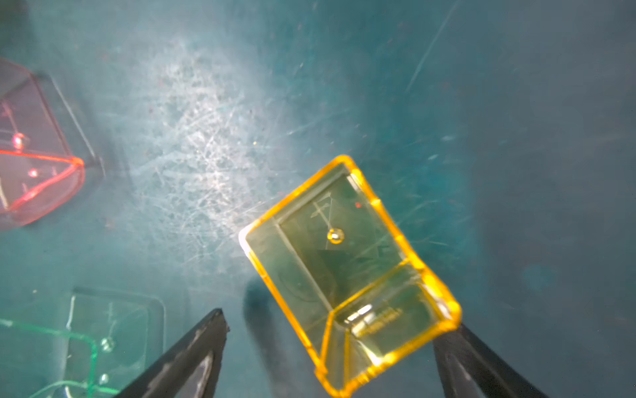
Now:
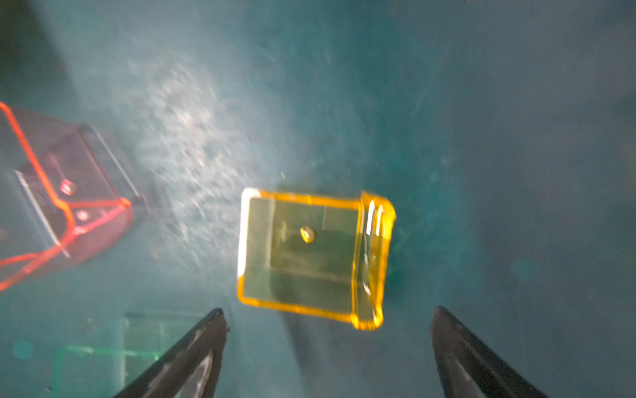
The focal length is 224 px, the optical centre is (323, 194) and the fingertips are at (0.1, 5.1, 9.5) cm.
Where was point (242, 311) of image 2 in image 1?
[200, 297]
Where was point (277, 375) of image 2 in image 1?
[236, 377]
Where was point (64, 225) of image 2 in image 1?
[13, 184]
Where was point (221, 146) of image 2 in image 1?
[187, 104]
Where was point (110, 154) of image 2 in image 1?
[66, 106]
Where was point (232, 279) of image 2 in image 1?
[191, 259]
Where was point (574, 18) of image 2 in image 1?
out of view
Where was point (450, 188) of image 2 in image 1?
[451, 172]
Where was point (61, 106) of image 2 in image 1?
[17, 49]
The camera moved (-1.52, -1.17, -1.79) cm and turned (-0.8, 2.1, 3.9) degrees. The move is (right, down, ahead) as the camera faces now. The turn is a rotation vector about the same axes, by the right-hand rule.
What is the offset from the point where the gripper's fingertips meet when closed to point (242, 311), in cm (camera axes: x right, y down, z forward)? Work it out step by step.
Same point in image 1: (200, 297)
Lens distortion: small
With the camera's turn undone = (200, 297) rotated by (0.8, -2.1, -3.9) degrees = (197, 304)
Disparity in x = 197 - 242 = -45 px
Pixels from centre = 197 - 323 = -126 px
Depth = (focal length × move right - pixels from centre × move ahead) / disparity = (224 × (-1.52) - (-126) × (-1.79)) / (-45) = (-340.48 - 225.54) / (-45) = -566.02 / (-45) = 12.6 cm
Right of the camera ≈ -4.6 cm
Down from the camera ≈ 6.2 cm
From the fingertips = (right, down, depth) - fingertips = (-4.6, 6.2, 12.6) - (0.1, 5.1, 9.5) = (-4.7, 1.1, 3.1) cm
Between the fingers? no
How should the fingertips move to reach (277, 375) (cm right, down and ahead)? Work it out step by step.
Same point in image 1: (236, 377)
Lens distortion: small
With the camera's turn undone = (236, 377) rotated by (0.8, -2.1, -3.9) degrees = (240, 380)
Disparity in x = 240 - 277 = -37 px
Pixels from centre = 240 - 323 = -83 px
Depth = (focal length × move right - pixels from centre × move ahead) / disparity = (224 × (-1.52) - (-83) × (-1.79)) / (-37) = (-340.48 - 148.57) / (-37) = -489.05 / (-37) = 13.2 cm
Right of the camera ≈ -2.7 cm
Down from the camera ≈ 10.0 cm
From the fingertips = (right, down, depth) - fingertips = (-2.7, 10.0, 13.2) - (0.1, 5.1, 9.5) = (-2.8, 4.9, 3.7) cm
Between the fingers? no
